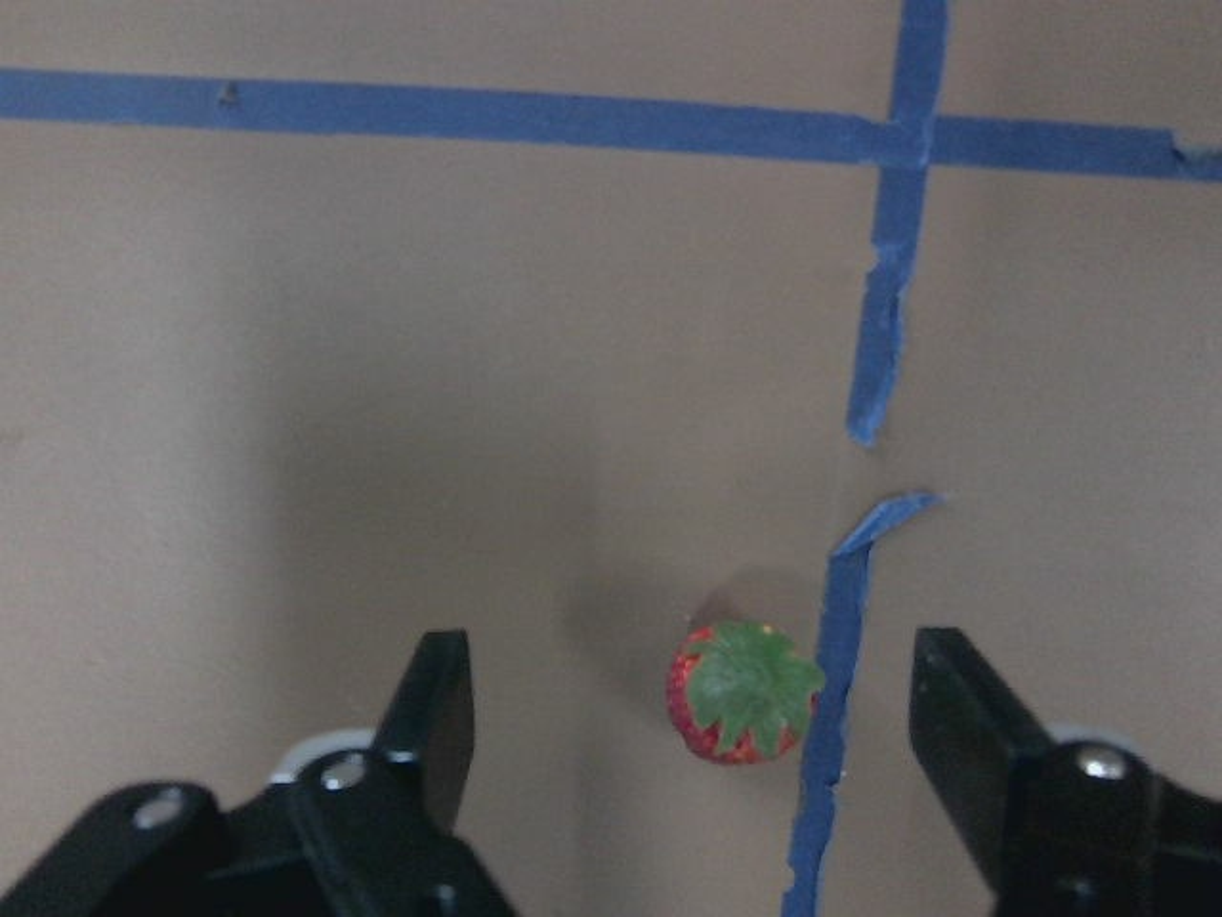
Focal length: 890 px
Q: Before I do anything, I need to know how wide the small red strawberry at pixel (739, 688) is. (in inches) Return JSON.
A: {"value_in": 1.2}
